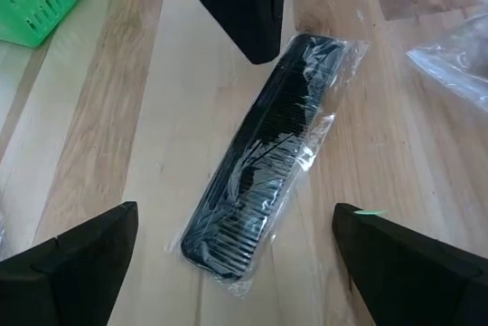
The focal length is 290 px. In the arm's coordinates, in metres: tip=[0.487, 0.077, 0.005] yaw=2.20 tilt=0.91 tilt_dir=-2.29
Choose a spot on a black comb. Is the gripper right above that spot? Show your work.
Black comb: at (229, 225)
Spot straight below the gripper: (243, 225)
Gap right in the picture ≈ -0.005 m
Gap up in the picture ≈ 0.000 m
Picture right, in the arm's axes = (cos(yaw), sin(yaw)) = (cos(2.20), sin(2.20)) = (-0.589, 0.808)
Picture up, in the arm's axes = (-sin(yaw), cos(yaw)) = (-0.808, -0.589)
Move = gap right × picture right + gap up × picture up = -0.005 × (-0.589, 0.808) + 0.000 × (-0.808, -0.589) = (0.003, -0.004) m
Goal = tip + move = (0.487, 0.077) + (0.003, -0.004) = (0.490, 0.073) m
Length of the move = √(0.003² + (-0.004)²) = 0.005 m
Lined up (within 0.02 m)? 0.005 < 0.02, so yes
